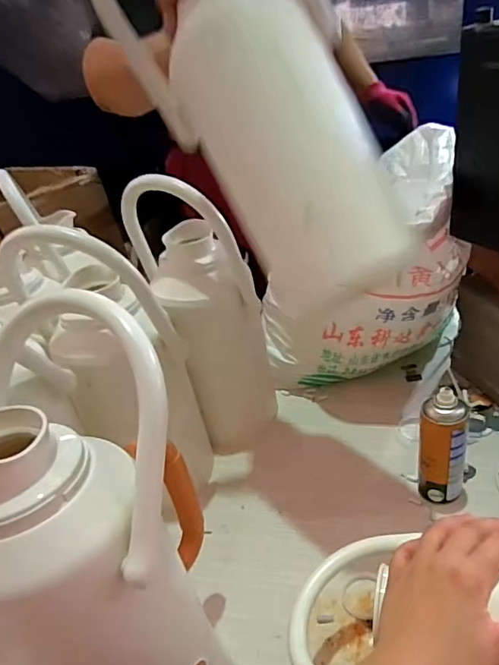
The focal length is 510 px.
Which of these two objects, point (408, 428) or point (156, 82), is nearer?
point (156, 82)

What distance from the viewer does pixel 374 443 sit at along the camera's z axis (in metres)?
0.846

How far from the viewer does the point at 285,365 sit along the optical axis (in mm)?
976

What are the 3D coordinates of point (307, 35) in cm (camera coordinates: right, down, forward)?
(6.3, -27.9, 53.7)

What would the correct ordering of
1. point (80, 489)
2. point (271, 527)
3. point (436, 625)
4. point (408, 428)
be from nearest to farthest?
point (436, 625)
point (80, 489)
point (271, 527)
point (408, 428)

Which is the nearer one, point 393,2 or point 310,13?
point 310,13

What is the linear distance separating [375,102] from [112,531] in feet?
3.677

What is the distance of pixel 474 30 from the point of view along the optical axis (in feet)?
2.232

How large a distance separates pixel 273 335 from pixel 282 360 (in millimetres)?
52

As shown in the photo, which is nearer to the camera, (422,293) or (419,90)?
(422,293)

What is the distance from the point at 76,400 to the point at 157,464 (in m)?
0.339

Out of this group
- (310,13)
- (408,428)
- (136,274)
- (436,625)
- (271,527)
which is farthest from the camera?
(408,428)

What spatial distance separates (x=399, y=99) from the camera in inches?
45.57

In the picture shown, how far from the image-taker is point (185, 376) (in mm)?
778

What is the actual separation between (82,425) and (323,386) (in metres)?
0.492

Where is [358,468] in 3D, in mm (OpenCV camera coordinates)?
(182, 229, 792)

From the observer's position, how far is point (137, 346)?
1.258 ft

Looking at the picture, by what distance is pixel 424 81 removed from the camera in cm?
181.8

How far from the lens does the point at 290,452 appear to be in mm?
865

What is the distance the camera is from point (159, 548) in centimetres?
37.9

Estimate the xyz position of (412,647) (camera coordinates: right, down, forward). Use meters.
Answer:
(0.111, 0.218, 0.306)

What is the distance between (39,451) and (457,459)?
20.86 inches

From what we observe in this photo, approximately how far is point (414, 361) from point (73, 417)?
2.107 feet
